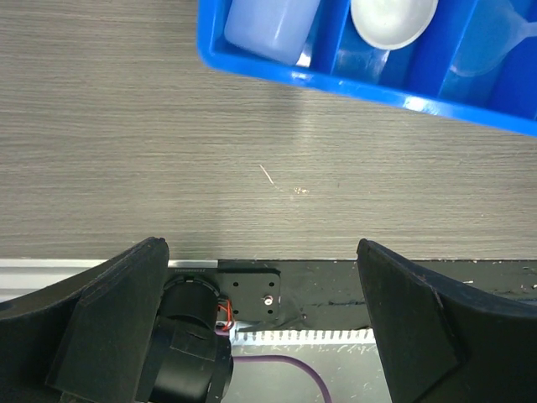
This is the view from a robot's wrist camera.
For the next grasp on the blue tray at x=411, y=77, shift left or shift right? Right
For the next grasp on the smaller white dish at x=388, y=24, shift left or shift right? Right
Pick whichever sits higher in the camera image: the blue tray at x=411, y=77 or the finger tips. The blue tray at x=411, y=77
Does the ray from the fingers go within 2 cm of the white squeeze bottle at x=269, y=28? No
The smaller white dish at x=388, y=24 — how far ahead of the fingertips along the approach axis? Approx. 19.3 cm
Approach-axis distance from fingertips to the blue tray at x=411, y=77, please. Approx. 17.4 cm
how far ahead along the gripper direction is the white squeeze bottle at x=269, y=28 Approx. 13.2 cm
